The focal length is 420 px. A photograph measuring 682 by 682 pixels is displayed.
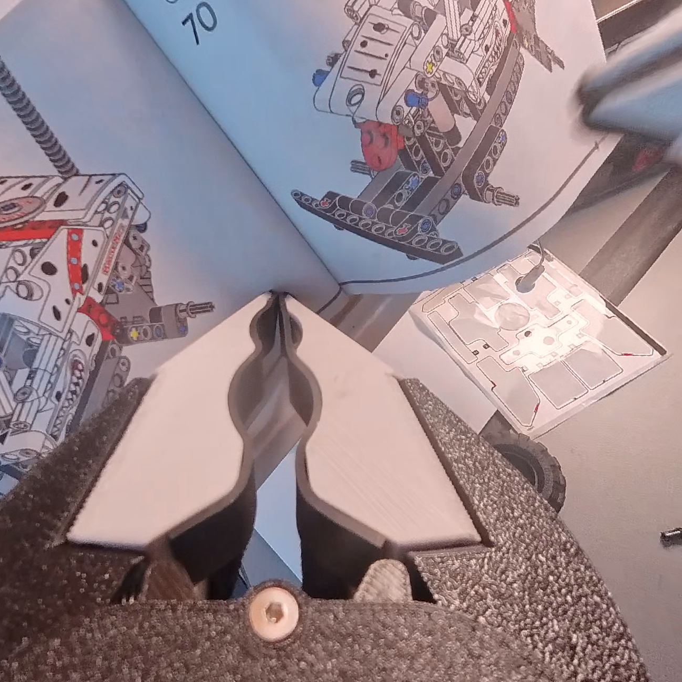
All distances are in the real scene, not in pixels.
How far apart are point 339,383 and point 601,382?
25.6 cm

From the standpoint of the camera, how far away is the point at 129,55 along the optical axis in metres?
0.108

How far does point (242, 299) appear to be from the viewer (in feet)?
0.446

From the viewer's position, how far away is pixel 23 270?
0.332ft

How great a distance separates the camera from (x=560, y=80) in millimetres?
147

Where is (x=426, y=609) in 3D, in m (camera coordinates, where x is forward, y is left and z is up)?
(0.054, -0.010, -0.033)

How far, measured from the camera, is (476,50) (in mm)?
131

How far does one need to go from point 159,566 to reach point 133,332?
0.079 metres

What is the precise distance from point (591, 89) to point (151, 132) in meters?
0.108

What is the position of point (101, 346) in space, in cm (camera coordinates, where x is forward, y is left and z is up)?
(11.5, 7.0, -0.2)

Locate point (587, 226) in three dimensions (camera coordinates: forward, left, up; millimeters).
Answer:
(360, -185, 89)

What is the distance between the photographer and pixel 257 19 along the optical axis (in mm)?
108

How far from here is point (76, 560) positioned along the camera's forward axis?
5.7cm

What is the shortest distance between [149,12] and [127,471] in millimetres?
116

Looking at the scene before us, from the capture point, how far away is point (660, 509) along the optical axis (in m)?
0.255

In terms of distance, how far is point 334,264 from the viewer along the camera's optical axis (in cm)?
14.8
